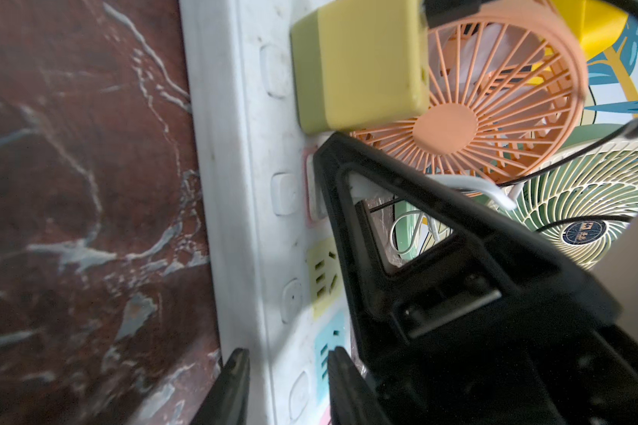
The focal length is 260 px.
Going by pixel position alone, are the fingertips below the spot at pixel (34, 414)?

No

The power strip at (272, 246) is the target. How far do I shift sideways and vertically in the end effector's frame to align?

0.6 cm to the left and 3.4 cm up

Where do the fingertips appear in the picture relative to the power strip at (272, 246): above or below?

Below

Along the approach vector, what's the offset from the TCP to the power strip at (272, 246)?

Approximately 1.9 cm

